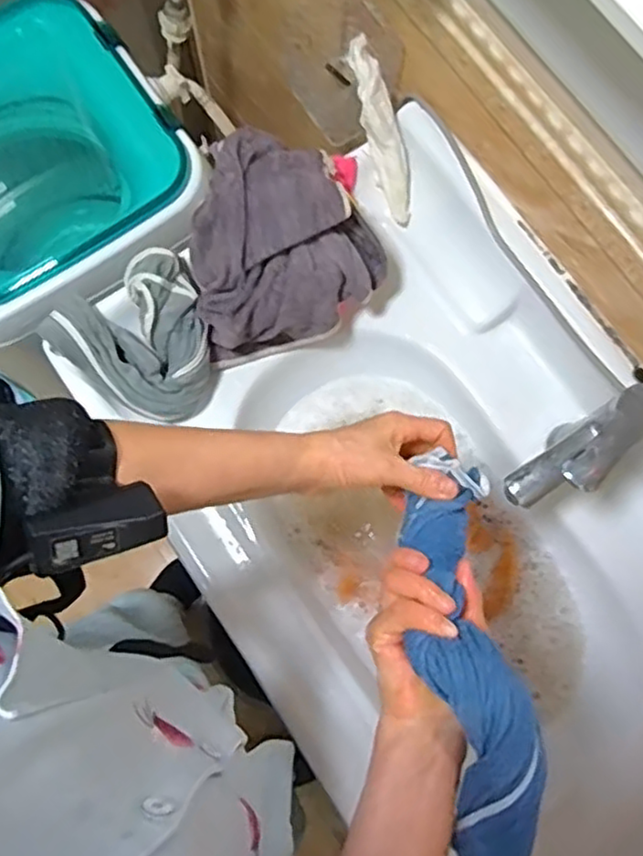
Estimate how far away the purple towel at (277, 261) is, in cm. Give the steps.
Opposite edges: (251, 128), (251, 358)
Physical span ≈ 23.5 cm
Span in pixels = 358 − 128 = 230 px
Focal length ≈ 680 px
Distance = focal length × physical span / span in pixels = 680 × 23.5 / 230 = 69.5 cm
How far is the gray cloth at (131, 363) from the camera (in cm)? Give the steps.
Opposite edges: (124, 274), (207, 405)
Physical span ≈ 15.8 cm
Span in pixels = √((207 − 124)² + (405 − 274)²) = 155 px
Distance = focal length × physical span / span in pixels = 680 × 15.8 / 155 = 69.3 cm
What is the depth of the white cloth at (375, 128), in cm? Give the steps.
Opposite edges: (355, 36), (407, 224)
Physical span ≈ 21.1 cm
Span in pixels = √((407 − 355)² + (224 − 36)²) = 195 px
Distance = focal length × physical span / span in pixels = 680 × 21.1 / 195 = 73.6 cm
